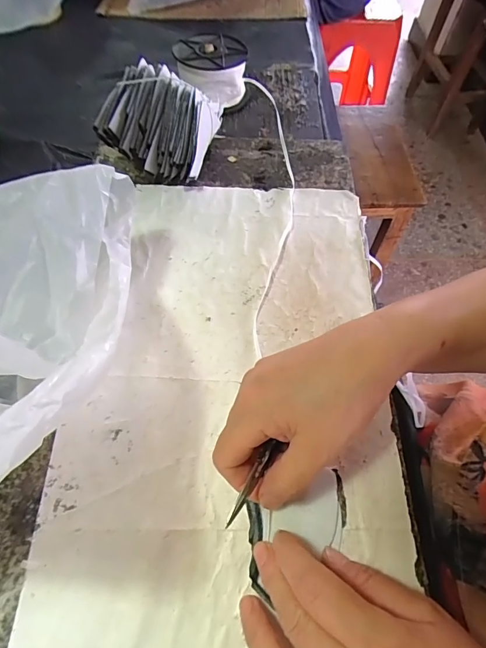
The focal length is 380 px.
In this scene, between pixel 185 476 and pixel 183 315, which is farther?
pixel 183 315

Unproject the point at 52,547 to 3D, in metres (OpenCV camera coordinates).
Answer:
(-0.122, 0.143, 0.245)

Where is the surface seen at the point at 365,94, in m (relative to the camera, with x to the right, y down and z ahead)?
(0.526, -0.984, 1.635)

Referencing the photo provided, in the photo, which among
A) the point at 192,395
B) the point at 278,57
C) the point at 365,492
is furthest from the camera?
the point at 278,57

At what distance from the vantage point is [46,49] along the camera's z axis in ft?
2.147

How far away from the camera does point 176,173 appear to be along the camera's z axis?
0.409 metres

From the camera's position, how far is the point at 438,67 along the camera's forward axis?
5.943ft

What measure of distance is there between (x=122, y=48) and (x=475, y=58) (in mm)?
1435

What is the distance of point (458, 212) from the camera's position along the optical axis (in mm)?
1471

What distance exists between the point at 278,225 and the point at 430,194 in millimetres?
1399

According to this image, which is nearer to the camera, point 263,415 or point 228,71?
point 263,415

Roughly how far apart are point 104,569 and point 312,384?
0.177m

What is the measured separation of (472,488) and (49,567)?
0.326 metres

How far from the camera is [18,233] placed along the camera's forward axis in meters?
0.248

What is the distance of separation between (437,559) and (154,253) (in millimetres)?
369

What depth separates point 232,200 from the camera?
40.6 centimetres

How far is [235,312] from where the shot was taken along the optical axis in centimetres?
33.8

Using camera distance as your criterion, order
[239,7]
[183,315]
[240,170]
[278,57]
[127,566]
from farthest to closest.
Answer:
[239,7], [278,57], [240,170], [183,315], [127,566]

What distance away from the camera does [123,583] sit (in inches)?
9.30

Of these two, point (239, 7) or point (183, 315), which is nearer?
point (183, 315)

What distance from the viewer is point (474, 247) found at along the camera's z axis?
138.0 centimetres

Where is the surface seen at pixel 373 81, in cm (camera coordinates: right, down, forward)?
(53.4, -98.9, 155.6)

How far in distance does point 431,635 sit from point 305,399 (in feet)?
0.411
